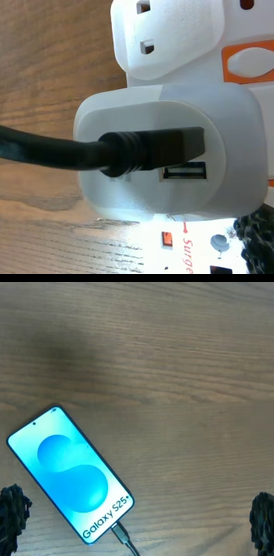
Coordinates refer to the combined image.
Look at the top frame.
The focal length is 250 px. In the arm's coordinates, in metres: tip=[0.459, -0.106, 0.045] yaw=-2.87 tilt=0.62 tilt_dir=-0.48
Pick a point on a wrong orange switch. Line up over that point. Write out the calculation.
Wrong orange switch: at (252, 62)
Going straight down, the gripper lands at: (105, 226)
Error right in the image ≈ 0.050 m
Error up in the image ≈ 0.063 m
Image right, in the arm's axes = (cos(yaw), sin(yaw)) = (cos(-2.87), sin(-2.87)) = (-0.963, -0.268)
Image up, in the arm's axes = (-sin(yaw), cos(yaw)) = (0.268, -0.963)
Move = error right · image right + error up · image up = 0.050 · (-0.963, -0.268) + 0.063 · (0.268, -0.963) = (-0.031, -0.074) m
New position = tip + move = (0.459, -0.106) + (-0.031, -0.074) = (0.428, -0.180) m
Distance to move = √((-0.031)² + (-0.074)²) = 0.080 m
Lined up already (within 0.02 m)? 0.080 ≥ 0.02, so no
